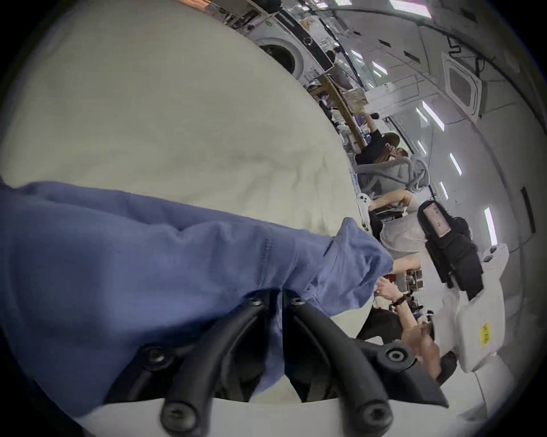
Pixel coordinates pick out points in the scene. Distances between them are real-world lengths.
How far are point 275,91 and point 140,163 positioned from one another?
350mm

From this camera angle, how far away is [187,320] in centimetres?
6.9

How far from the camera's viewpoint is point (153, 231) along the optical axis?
0.214 ft

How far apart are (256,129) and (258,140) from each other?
0.060 ft

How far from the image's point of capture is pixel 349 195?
19.64 inches

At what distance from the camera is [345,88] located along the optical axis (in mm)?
1141

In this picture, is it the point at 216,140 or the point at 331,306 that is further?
the point at 331,306

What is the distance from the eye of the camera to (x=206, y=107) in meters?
0.124

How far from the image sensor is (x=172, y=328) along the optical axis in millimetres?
63

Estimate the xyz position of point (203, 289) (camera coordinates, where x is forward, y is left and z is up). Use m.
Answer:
(0.080, 0.039, -0.040)

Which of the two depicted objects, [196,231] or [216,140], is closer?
[196,231]

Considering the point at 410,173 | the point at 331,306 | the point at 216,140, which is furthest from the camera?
the point at 410,173

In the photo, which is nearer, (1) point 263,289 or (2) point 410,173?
(1) point 263,289

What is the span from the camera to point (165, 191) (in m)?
0.084

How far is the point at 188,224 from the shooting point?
8.1cm

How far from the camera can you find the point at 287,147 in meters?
0.233

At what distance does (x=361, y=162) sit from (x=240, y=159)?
1514 millimetres

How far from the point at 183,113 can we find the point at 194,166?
5.5cm

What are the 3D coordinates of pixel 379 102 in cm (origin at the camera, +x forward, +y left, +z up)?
(408.1, -388.7, 427.5)

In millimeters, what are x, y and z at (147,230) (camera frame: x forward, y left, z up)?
(64, 61, -6)

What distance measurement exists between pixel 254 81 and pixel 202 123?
0.209 metres

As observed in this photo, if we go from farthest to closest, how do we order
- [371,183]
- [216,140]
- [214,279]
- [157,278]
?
[371,183] > [216,140] > [214,279] > [157,278]

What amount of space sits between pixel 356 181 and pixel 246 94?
28.99 inches
